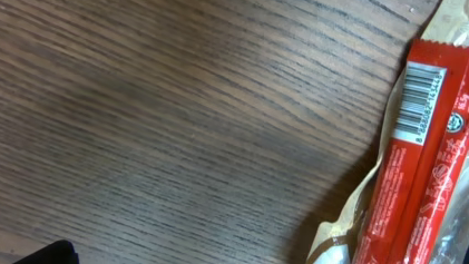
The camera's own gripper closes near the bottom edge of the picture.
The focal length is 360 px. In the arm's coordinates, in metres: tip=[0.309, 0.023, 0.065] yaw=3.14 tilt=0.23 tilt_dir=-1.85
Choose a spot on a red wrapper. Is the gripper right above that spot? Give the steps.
Red wrapper: pixel (450, 71)
Going straight down, the gripper lands at: (253, 168)
Offset right in the picture ≈ 0.078 m
Offset up in the picture ≈ 0.046 m
Picture right, in the arm's axes = (cos(yaw), sin(yaw)) = (cos(3.14), sin(3.14)) = (-1.000, 0.002)
Picture up, in the arm's axes = (-sin(yaw), cos(yaw)) = (-0.002, -1.000)
Move = offset right × picture right + offset up × picture up = 0.078 × (-1.000, 0.002) + 0.046 × (-0.002, -1.000) = (-0.078, -0.046) m
Target = tip + move = (0.309, 0.023) + (-0.078, -0.046) = (0.231, -0.023) m
Length of the move = √((-0.078)² + (-0.046)²) = 0.091 m
Lined up (within 0.02 m)? 0.091 ≥ 0.02, so no
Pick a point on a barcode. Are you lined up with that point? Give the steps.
Barcode: pixel (423, 76)
Going straight down, the gripper lands at: (253, 168)
Offset right in the picture ≈ 0.070 m
Offset up in the picture ≈ 0.044 m
Picture right, in the arm's axes = (cos(yaw), sin(yaw)) = (cos(3.14), sin(3.14)) = (-1.000, 0.002)
Picture up, in the arm's axes = (-sin(yaw), cos(yaw)) = (-0.002, -1.000)
Move = offset right × picture right + offset up × picture up = 0.070 × (-1.000, 0.002) + 0.044 × (-0.002, -1.000) = (-0.070, -0.044) m
Target = tip + move = (0.309, 0.023) + (-0.070, -0.044) = (0.239, -0.021) m
Length of the move = √((-0.070)² + (-0.044)²) = 0.083 m
Lined up (within 0.02 m)? 0.083 ≥ 0.02, so no
